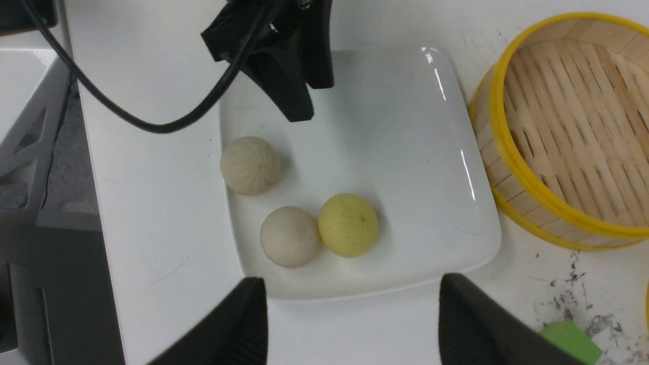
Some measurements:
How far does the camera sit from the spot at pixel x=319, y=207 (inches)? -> 16.7 in.
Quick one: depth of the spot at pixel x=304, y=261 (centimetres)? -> 37.7 cm.
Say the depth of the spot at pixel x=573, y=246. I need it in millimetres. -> 430 mm.
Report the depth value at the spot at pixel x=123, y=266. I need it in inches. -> 15.5 in.
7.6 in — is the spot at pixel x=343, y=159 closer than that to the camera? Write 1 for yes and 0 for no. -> 0
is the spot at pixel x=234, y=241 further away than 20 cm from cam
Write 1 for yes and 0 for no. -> 1
